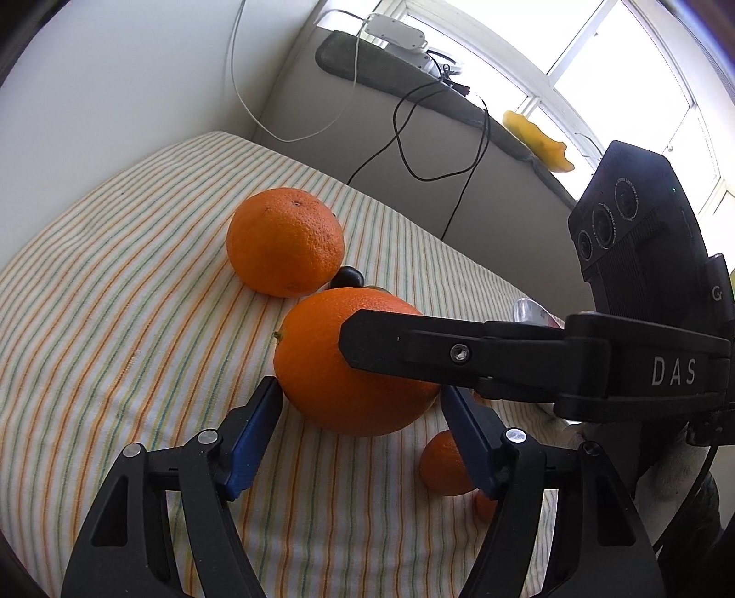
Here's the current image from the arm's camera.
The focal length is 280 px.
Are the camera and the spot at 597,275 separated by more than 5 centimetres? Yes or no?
yes
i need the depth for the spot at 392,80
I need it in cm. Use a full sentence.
The estimated depth of the spot at 392,80 from the camera is 35.3 centimetres.
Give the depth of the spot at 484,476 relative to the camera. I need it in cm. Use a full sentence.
Looking through the camera, the spot at 484,476 is about 6.3 centimetres away.
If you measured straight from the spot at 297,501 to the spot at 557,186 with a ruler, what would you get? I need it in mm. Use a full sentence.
distance from the spot at 297,501 to the spot at 557,186 is roughly 634 millimetres
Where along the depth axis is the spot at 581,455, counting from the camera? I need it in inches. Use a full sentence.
The z-distance from the camera to the spot at 581,455 is 2.2 inches.
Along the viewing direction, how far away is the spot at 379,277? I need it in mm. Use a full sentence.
The distance from the camera to the spot at 379,277 is 237 millimetres.
